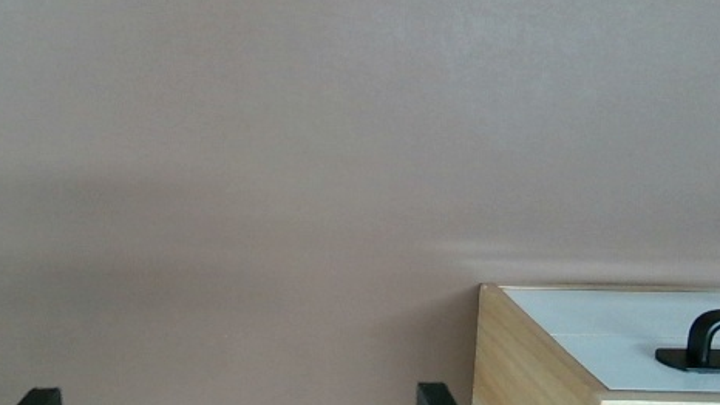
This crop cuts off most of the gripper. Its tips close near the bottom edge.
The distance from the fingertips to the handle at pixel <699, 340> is fourteen inches.
